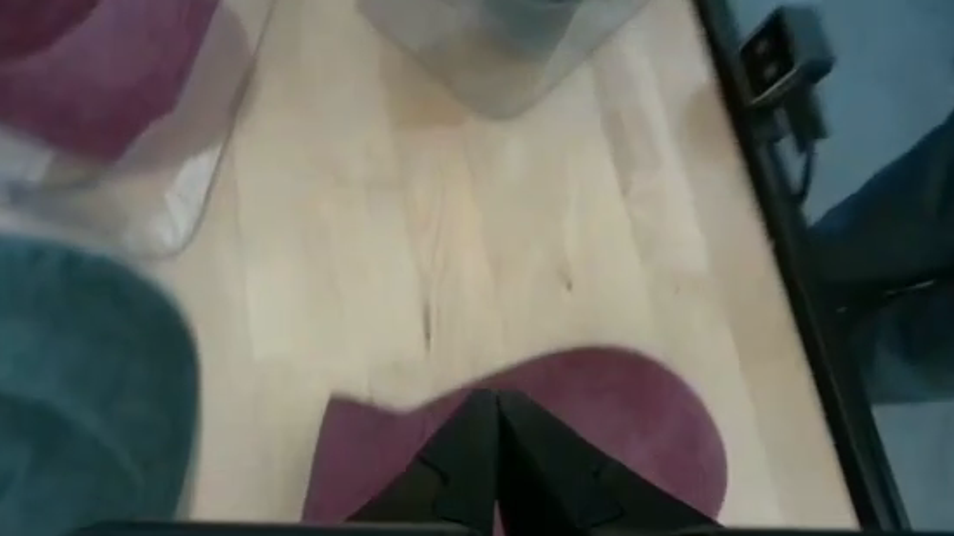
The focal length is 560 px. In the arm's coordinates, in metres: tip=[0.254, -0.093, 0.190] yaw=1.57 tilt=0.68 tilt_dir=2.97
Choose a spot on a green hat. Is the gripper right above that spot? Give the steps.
Green hat: pixel (19, 399)
Going straight down, the gripper lands at: (409, 471)
Offset right in the image ~ -0.171 m
Offset up in the image ~ 0.025 m
Image right, in the arm's axes = (cos(yaw), sin(yaw)) = (cos(1.57), sin(1.57)) = (0.001, 1.000)
Image up, in the arm's axes = (-sin(yaw), cos(yaw)) = (-1.000, 0.001)
Move = offset right * image right + offset up * image up = -0.171 * (0.001, 1.000) + 0.025 * (-1.000, 0.001) = (-0.025, -0.171) m
Goal = tip + move = (0.254, -0.093) + (-0.025, -0.171) = (0.229, -0.264) m
Length of the move = sqrt((-0.025)**2 + (-0.171)**2) = 0.173 m
Lined up (within 0.02 m)? 0.173 >= 0.02, so no
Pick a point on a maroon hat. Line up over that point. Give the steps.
Maroon hat: pixel (398, 432)
Going straight down, the gripper lands at: (409, 471)
Offset right in the image ~ -0.006 m
Offset up in the image ~ 0.019 m
Image right, in the arm's axes = (cos(yaw), sin(yaw)) = (cos(1.57), sin(1.57)) = (0.001, 1.000)
Image up, in the arm's axes = (-sin(yaw), cos(yaw)) = (-1.000, 0.001)
Move = offset right * image right + offset up * image up = -0.006 * (0.001, 1.000) + 0.019 * (-1.000, 0.001) = (-0.019, -0.006) m
Goal = tip + move = (0.254, -0.093) + (-0.019, -0.006) = (0.235, -0.099) m
Length of the move = sqrt((-0.019)**2 + (-0.006)**2) = 0.01992 m
Lined up to begin with (within 0.02 m)? 0.01992 < 0.02, so yes
